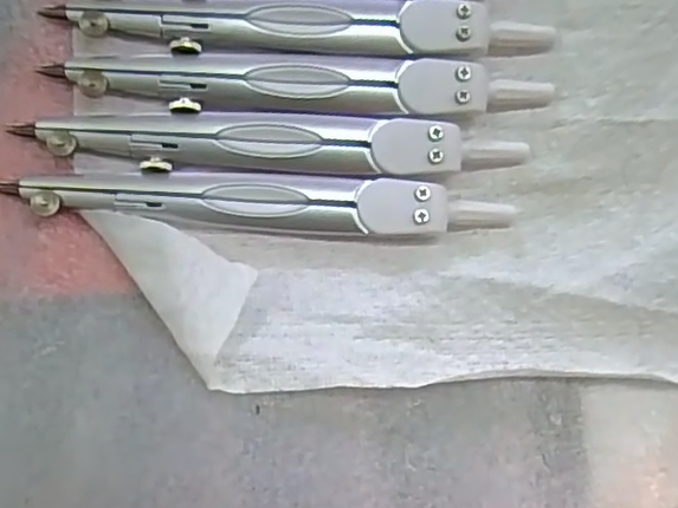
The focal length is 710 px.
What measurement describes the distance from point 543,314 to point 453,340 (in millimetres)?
27

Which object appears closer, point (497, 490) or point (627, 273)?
point (497, 490)

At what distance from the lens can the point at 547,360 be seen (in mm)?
187

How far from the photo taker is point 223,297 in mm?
167

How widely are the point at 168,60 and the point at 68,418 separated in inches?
3.59

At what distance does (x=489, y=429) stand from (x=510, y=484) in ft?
0.046

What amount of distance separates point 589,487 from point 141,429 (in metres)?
0.113

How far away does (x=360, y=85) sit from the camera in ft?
0.610

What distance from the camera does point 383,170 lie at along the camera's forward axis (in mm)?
185

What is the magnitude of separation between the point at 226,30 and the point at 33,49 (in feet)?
0.161

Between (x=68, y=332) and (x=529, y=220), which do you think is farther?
(x=529, y=220)

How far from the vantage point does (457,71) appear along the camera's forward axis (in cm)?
18.5

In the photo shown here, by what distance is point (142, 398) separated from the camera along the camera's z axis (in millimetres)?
160

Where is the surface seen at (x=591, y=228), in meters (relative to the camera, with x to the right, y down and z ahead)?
(0.070, -0.007, 0.196)

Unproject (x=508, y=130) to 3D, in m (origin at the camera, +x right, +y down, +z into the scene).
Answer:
(0.046, -0.034, 0.194)

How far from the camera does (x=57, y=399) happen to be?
0.164 meters

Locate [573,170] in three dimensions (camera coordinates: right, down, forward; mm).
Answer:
(64, -23, 194)

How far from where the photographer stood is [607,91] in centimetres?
19.3

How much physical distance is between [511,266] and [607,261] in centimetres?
2.8

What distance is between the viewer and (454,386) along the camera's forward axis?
0.593 feet

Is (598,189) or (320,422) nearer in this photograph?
(320,422)
